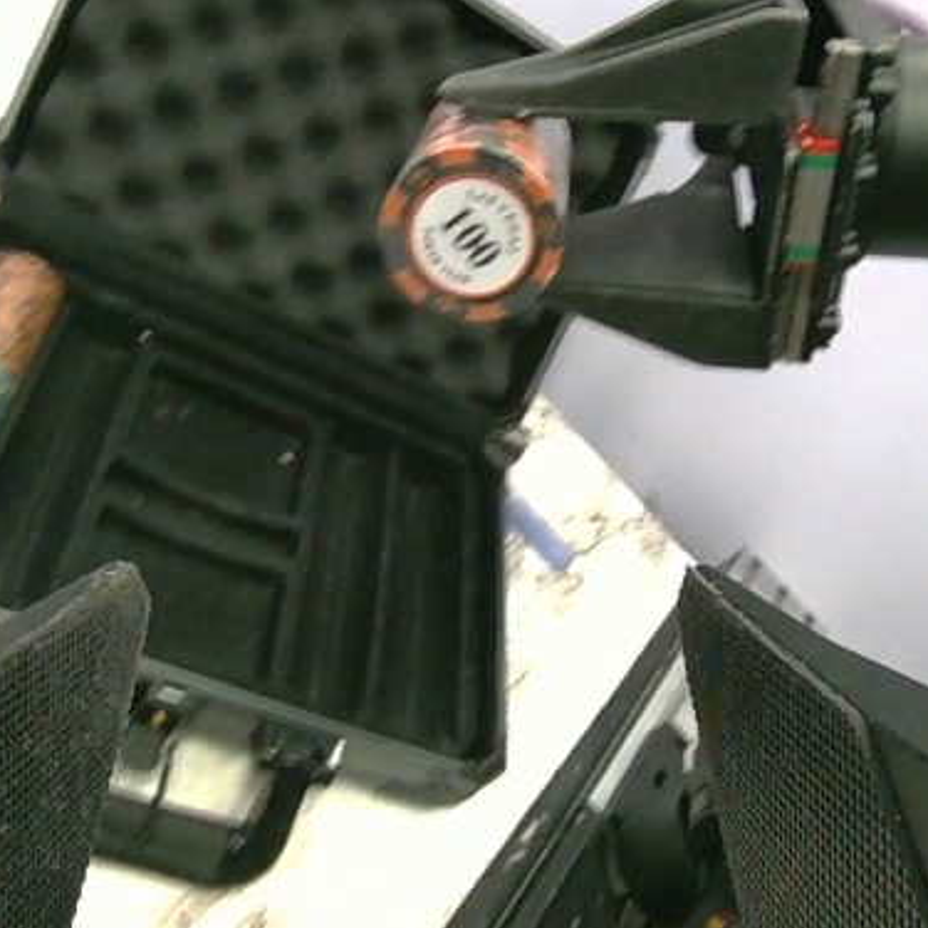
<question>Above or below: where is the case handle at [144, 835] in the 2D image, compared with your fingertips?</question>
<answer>Below.</answer>
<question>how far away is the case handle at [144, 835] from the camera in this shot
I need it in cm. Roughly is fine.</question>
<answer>Approx. 37 centimeters.</answer>
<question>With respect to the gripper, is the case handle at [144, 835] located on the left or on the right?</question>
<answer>Left.</answer>
